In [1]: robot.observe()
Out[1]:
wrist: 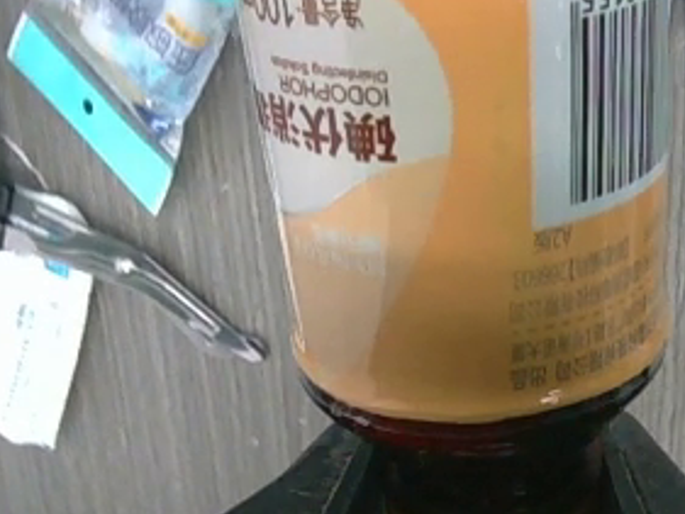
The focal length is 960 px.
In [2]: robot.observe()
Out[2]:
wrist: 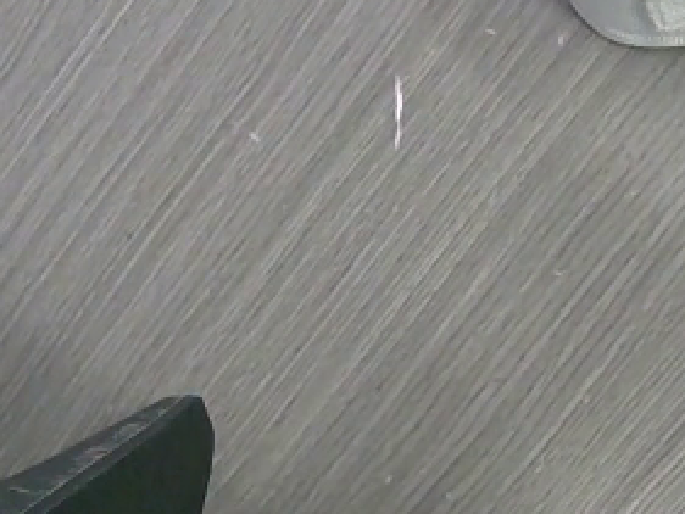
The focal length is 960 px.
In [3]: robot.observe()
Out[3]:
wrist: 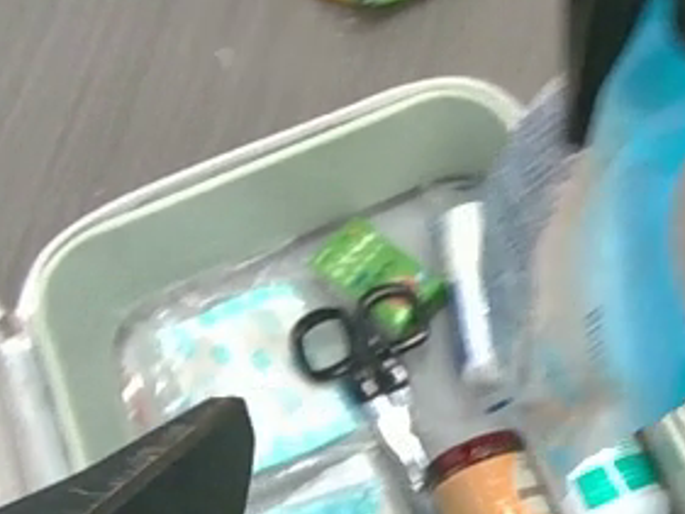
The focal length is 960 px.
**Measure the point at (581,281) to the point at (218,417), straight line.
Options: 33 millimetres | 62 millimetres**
62 millimetres

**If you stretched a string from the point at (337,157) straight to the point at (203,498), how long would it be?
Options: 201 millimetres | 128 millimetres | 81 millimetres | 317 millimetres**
317 millimetres

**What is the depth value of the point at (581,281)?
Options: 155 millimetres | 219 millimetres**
155 millimetres

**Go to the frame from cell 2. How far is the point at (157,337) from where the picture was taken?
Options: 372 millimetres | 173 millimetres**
372 millimetres

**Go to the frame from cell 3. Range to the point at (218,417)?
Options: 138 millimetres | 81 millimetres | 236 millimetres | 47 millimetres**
138 millimetres

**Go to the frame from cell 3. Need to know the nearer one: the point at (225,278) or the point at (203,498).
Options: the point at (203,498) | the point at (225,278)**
the point at (203,498)

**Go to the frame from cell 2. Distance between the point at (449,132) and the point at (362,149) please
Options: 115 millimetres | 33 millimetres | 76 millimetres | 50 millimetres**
33 millimetres

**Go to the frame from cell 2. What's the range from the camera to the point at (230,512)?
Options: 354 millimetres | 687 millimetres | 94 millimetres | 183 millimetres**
354 millimetres

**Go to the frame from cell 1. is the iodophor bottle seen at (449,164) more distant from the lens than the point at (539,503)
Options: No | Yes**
No

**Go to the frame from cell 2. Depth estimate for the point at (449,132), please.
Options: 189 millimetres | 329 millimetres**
329 millimetres

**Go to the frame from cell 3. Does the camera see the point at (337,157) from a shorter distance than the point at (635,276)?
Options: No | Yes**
No

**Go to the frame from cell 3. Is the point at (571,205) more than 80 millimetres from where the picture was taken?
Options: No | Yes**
Yes

